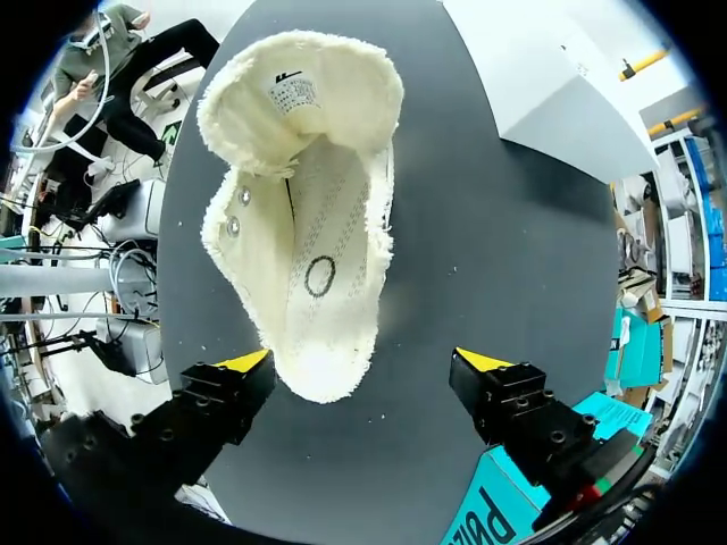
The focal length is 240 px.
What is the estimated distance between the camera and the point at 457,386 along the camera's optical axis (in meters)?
0.10

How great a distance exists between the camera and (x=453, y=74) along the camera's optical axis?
216mm

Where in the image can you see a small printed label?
[293,87]

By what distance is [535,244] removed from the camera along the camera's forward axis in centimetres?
22.3

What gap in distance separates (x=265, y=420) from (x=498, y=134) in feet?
1.33

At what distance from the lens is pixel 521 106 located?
202 millimetres

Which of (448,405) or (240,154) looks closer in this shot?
(240,154)

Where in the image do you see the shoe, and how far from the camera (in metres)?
(323, 249), 0.188 metres

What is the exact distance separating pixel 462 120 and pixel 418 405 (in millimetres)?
308

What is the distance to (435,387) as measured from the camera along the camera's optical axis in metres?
0.21

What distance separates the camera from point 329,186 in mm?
189

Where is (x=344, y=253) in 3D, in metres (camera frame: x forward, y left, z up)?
(0.189, 0.017, 0.013)

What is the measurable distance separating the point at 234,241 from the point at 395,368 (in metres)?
0.17

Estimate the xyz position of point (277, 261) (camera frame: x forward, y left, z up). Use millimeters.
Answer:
(159, 61, 6)

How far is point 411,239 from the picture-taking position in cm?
20.8

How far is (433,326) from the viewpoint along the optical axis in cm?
20.9

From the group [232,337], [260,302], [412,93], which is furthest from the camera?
[412,93]

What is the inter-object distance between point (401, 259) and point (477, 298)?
0.09 meters

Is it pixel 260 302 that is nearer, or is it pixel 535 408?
pixel 535 408
